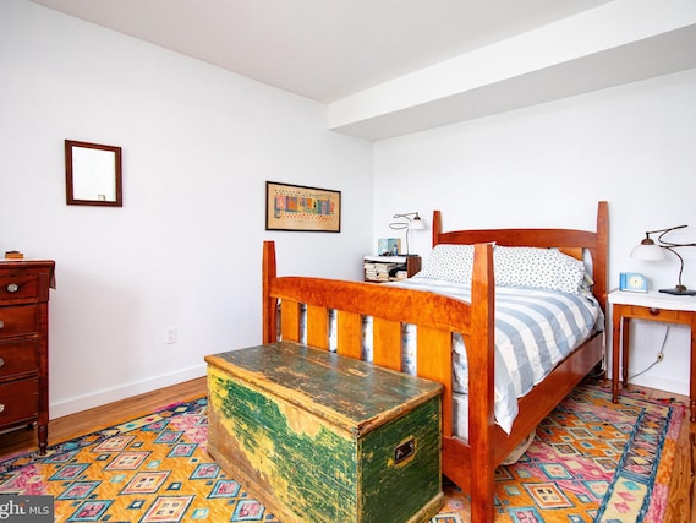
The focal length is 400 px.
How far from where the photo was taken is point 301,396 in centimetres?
141

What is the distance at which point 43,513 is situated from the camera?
61.6 inches

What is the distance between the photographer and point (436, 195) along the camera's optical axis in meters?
3.84

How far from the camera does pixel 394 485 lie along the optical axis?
133cm

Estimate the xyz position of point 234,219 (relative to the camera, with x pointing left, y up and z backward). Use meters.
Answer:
(0.89, 0.33, -3.18)

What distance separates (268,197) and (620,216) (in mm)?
2671

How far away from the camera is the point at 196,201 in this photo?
9.69 feet

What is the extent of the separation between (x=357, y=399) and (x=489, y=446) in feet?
1.63

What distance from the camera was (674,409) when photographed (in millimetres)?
2360

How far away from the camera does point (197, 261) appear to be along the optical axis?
2.98 metres

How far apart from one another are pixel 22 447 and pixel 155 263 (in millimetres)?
1200

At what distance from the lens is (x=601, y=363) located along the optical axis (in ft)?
9.42

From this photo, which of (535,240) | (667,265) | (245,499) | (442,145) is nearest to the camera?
(245,499)

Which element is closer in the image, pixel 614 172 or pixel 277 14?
pixel 277 14

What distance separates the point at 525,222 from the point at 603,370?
1.25 metres

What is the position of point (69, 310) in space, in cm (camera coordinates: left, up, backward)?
(163, -29, -241)

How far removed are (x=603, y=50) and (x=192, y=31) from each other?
2426 mm

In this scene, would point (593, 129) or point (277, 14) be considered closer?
point (277, 14)

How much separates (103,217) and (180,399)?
1241mm

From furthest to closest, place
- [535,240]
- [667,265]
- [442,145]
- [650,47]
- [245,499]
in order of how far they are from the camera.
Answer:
[442,145] > [535,240] > [667,265] > [650,47] > [245,499]

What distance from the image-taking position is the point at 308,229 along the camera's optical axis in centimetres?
371

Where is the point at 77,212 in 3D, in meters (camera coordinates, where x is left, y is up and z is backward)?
(1.60, 0.29, -2.43)

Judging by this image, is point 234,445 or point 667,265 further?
point 667,265
